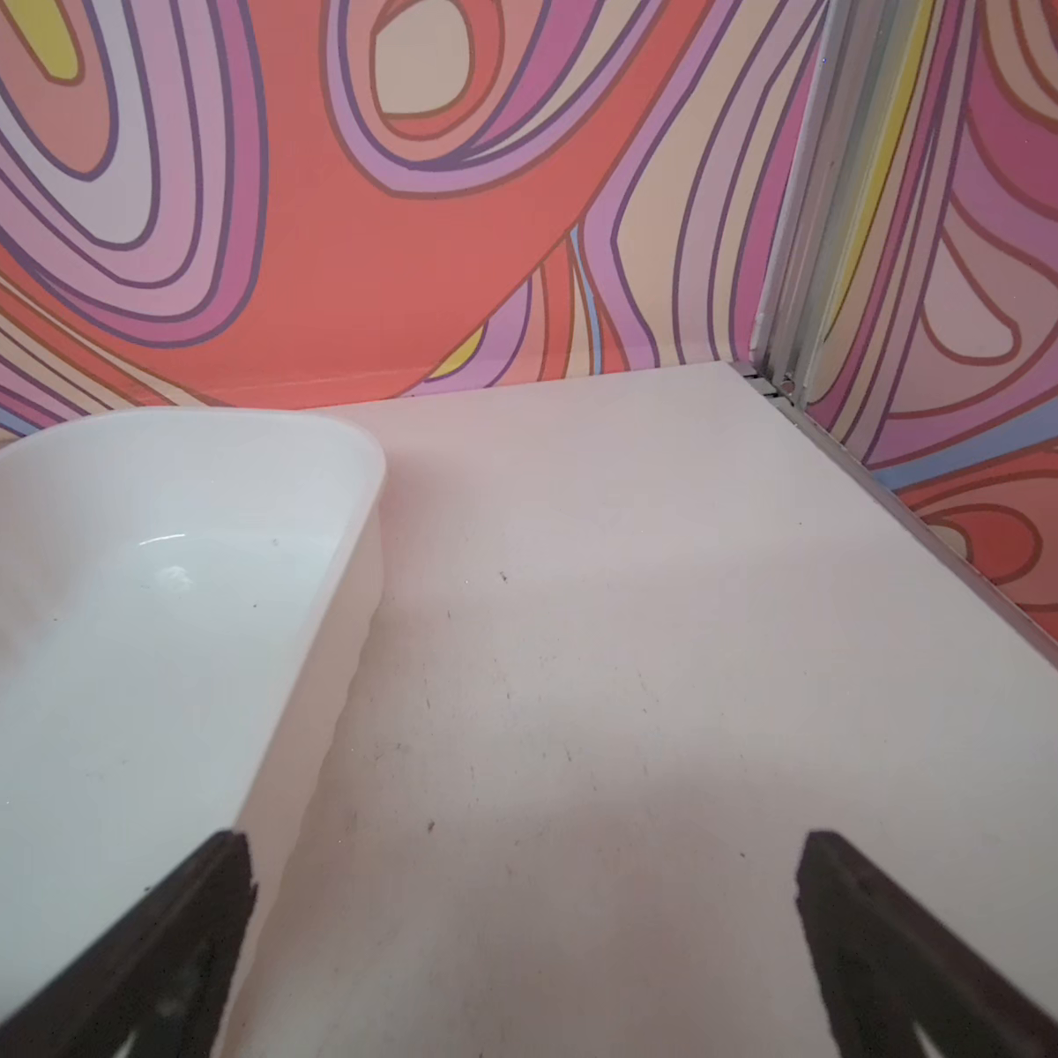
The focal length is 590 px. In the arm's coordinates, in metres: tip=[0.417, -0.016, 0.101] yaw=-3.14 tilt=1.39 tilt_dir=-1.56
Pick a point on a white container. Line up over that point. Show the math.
White container: pixel (52, 689)
Spot straight below the gripper: (520, 1049)
Error right in the image ≈ -0.180 m
Error up in the image ≈ 0.105 m
Image right, in the arm's axes = (cos(yaw), sin(yaw)) = (cos(-3.14), sin(-3.14)) = (-1.000, -0.002)
Image up, in the arm's axes = (-sin(yaw), cos(yaw)) = (0.002, -1.000)
Move = error right · image right + error up · image up = -0.180 · (-1.000, -0.002) + 0.105 · (0.002, -1.000) = (0.180, -0.105) m
New position = tip + move = (0.417, -0.016) + (0.180, -0.105) = (0.597, -0.121) m
Distance to move = √(0.180² + (-0.105)²) = 0.208 m
Lined up already (within 0.02 m)? 0.208 ≥ 0.02, so no
